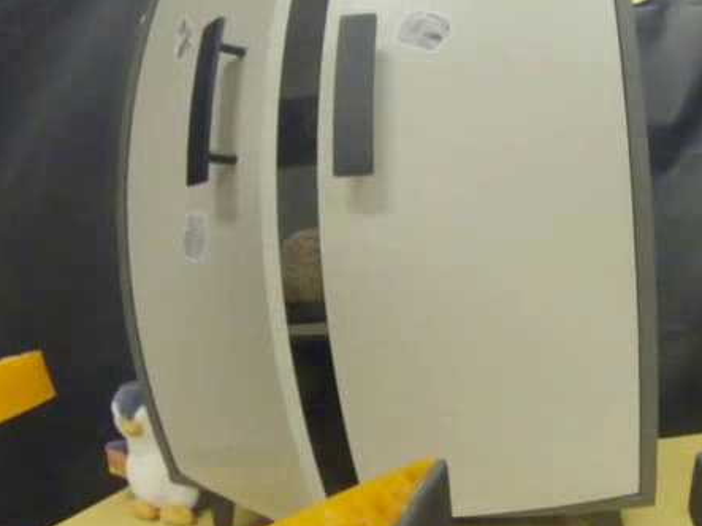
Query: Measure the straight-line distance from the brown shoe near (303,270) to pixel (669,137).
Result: 0.728m
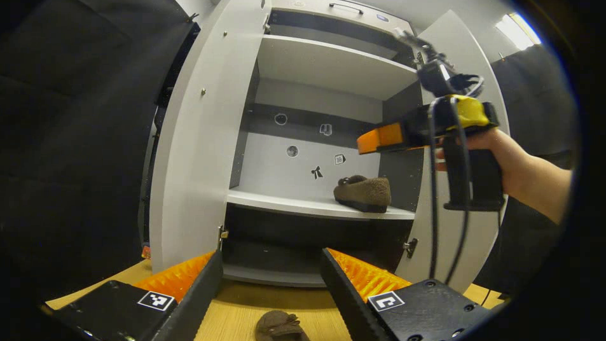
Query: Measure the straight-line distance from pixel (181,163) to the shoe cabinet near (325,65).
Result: 0.524m
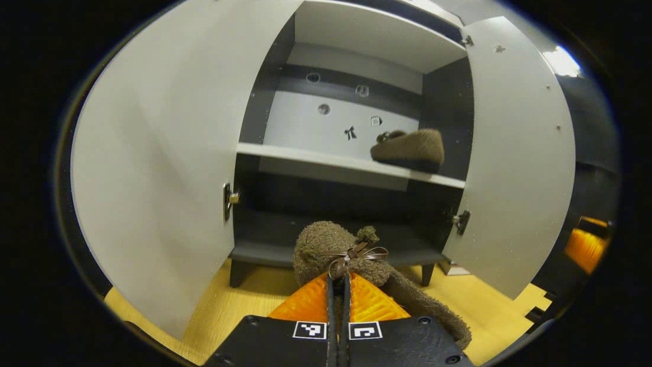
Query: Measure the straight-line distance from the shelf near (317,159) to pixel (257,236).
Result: 0.208m
